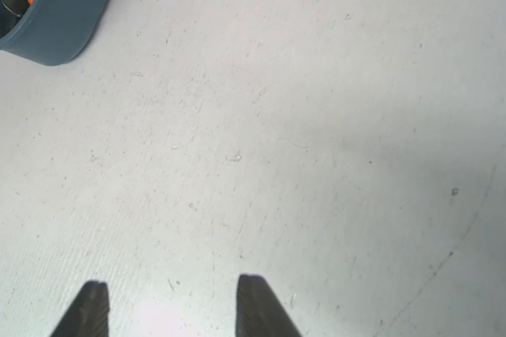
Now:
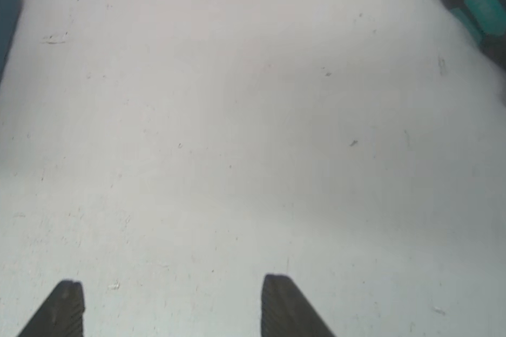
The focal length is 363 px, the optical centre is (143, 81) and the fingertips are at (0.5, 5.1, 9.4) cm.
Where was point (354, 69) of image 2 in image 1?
out of view
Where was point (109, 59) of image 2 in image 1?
out of view
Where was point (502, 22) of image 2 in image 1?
out of view
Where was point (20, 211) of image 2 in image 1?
[139, 70]
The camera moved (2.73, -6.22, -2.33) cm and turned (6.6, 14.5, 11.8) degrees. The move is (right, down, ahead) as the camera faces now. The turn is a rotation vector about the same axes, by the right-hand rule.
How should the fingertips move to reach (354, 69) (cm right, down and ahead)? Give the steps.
Match in image 1: out of view, so can't triangulate
Depth by eye ≈ 20.2 cm
Right of the camera = (x - centre x) * depth / focal length = (354 - 143) * 20.2 / 363 = 11.7 cm
Down from the camera = (y - centre y) * depth / focal length = (69 - 81) * 20.2 / 363 = -0.7 cm
Offset = (right, down, depth) - fingertips = (11.7, -0.7, 20.2) - (0.5, 5.1, 9.4) = (11.2, -5.8, 10.8) cm
Would closing now pinch that exact spot? no
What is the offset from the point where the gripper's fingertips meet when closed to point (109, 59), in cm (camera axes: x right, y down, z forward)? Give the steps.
Match in image 1: out of view, so can't triangulate
Depth by eye ≈ 28.0 cm
Right of the camera = (x - centre x) * depth / focal length = (109 - 143) * 28.0 / 363 = -2.6 cm
Down from the camera = (y - centre y) * depth / focal length = (59 - 81) * 28.0 / 363 = -1.7 cm
Offset = (right, down, depth) - fingertips = (-2.6, -1.7, 28.0) - (0.5, 5.1, 9.4) = (-3.1, -6.8, 18.6) cm
Would closing now pinch that exact spot? no
